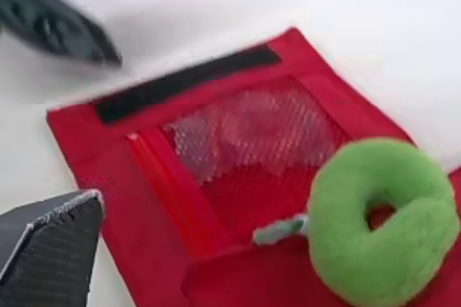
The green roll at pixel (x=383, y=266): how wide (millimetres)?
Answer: It measures about 62 mm.
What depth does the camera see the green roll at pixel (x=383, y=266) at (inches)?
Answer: I'd estimate 8.5 in.
